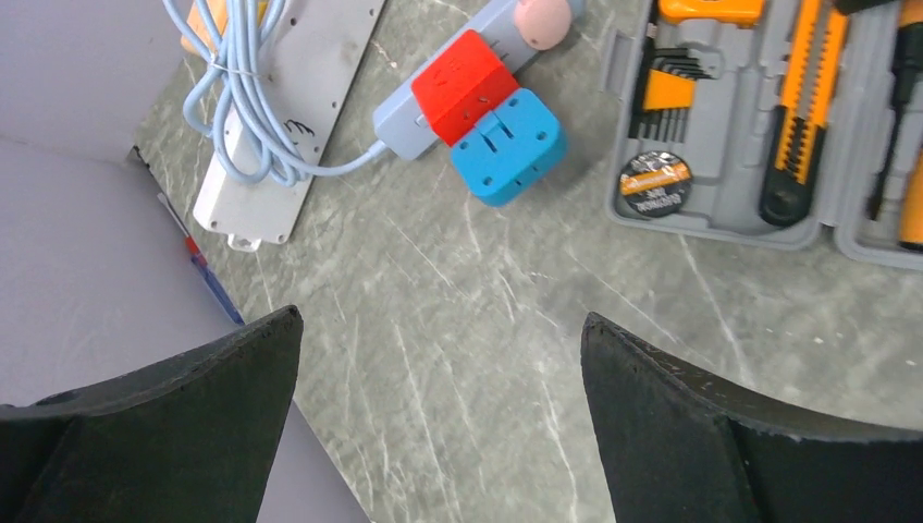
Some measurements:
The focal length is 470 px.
In this shot, which object is farther from the gripper's fingertips, the long white power strip seen at x=321, y=33 or the light-blue moulded plug seen at x=511, y=149?
the long white power strip
Which side of the jaws is the socket seen at x=405, y=133 on in the picture, left or right?
left
To place the socket seen at x=405, y=133 at the long white power strip seen at x=321, y=33, would a person move it down or up in the picture?
up
Advancing 30 cm: do the gripper fingertips pass the socket seen at x=405, y=133? Reply YES or NO.
YES
